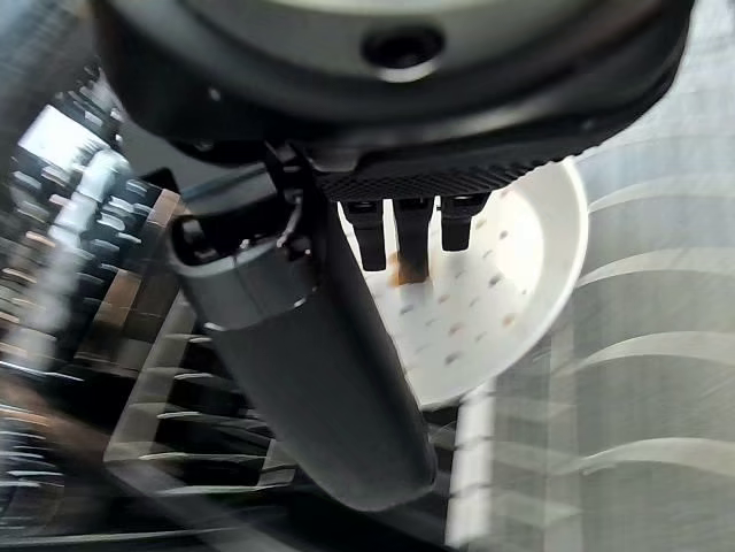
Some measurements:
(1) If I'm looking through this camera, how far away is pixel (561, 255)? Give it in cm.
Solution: 13.9 cm
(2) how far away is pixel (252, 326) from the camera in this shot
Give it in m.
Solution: 0.064 m
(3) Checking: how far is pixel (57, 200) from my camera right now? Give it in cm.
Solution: 15.3 cm
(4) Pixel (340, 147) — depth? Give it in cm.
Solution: 5.2 cm
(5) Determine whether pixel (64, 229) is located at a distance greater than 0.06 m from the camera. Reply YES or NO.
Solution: YES
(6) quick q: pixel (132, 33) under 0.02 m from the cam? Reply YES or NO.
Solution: NO
